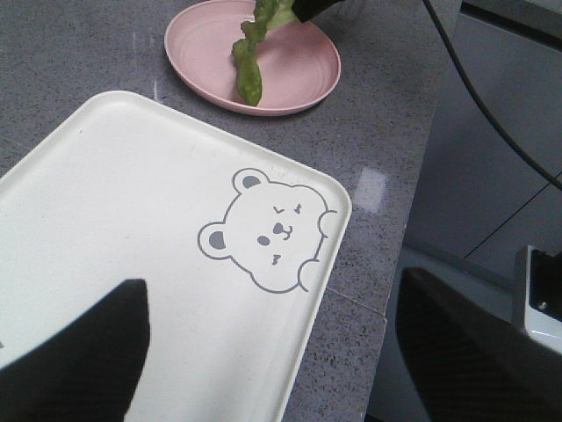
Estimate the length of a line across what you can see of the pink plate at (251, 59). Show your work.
True size ≈ 19.3 cm
Endpoints: (168, 28), (332, 89)
Size in pixels = √((332 - 168)² + (89 - 28)²) = 175 px
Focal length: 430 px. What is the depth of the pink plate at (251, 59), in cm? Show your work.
Distance from the camera = focal length × true size / size in pixels = 430 × 19.3 / 175 = 47.4 cm
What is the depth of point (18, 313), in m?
0.299
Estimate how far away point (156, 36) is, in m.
0.511
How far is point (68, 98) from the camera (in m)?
0.431
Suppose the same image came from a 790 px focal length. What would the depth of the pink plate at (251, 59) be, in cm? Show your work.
Distance from the camera = focal length × true size / size in pixels = 790 × 19.3 / 175 = 87.1 cm
